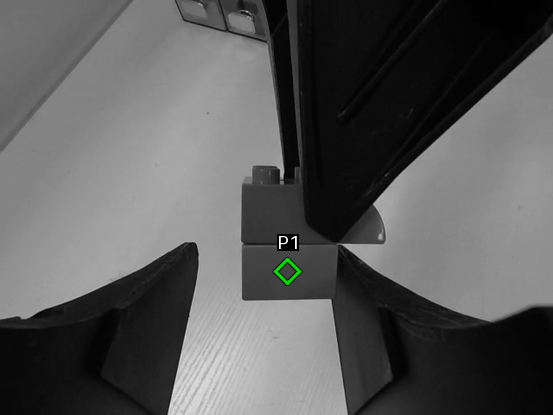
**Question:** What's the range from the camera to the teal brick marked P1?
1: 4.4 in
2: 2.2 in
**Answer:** 1

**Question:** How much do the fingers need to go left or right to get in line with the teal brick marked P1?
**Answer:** right by 0.4 in

